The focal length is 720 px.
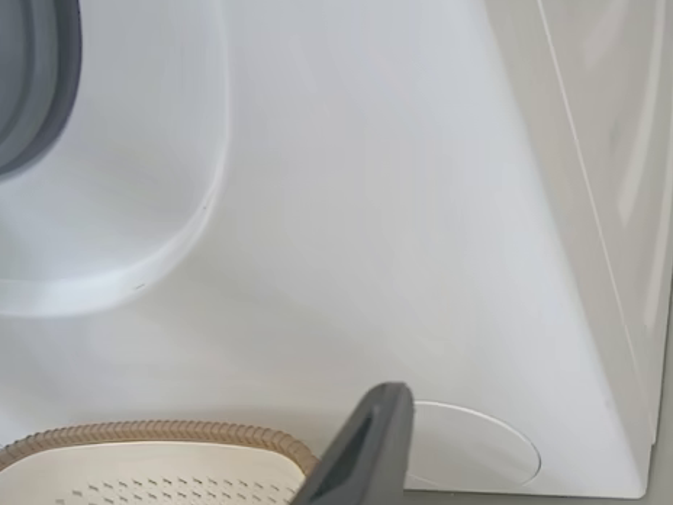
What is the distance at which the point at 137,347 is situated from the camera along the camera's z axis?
0.434 meters

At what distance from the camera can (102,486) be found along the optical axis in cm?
51.5

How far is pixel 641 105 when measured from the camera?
0.403 metres

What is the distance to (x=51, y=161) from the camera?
14.35 inches

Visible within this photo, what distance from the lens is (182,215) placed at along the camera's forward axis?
0.344m

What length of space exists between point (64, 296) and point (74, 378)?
3.22 inches

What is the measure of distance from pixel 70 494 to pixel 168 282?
0.233 m

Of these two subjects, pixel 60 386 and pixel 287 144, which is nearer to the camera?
pixel 287 144

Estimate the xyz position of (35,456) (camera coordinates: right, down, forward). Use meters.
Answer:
(-0.187, 0.131, 0.508)

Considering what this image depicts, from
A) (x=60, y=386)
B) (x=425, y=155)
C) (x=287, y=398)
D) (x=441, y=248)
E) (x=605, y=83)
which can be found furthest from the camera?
(x=60, y=386)

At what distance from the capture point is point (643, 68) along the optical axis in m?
0.406

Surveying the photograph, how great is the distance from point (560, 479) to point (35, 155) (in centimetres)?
32.1

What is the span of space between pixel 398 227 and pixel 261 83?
0.238 feet

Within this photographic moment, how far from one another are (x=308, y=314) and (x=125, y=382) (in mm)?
171

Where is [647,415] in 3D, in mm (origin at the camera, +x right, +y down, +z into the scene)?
(183, 98, 393)

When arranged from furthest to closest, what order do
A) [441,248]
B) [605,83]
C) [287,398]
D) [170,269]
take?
[287,398] → [170,269] → [605,83] → [441,248]

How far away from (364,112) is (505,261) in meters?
0.081

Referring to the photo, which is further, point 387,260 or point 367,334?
point 367,334

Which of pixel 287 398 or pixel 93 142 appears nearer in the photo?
pixel 93 142

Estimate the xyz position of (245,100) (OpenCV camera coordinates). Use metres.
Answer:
(-0.029, -0.053, 0.265)

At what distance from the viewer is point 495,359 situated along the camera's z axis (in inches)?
13.04

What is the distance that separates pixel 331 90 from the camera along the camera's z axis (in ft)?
0.809

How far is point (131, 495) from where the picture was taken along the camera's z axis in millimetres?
515
